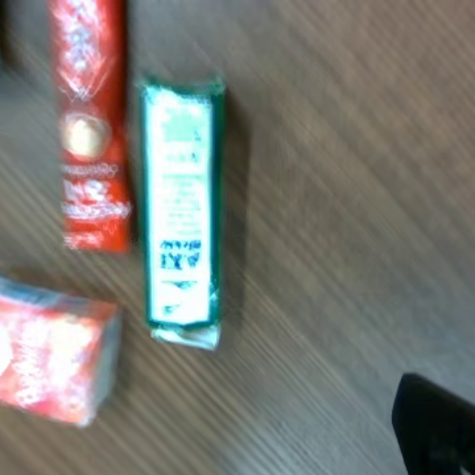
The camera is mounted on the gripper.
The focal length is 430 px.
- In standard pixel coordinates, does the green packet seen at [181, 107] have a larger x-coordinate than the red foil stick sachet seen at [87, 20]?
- yes
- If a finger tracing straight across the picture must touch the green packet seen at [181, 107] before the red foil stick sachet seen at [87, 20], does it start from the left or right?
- right
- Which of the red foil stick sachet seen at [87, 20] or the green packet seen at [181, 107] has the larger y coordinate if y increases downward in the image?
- the green packet
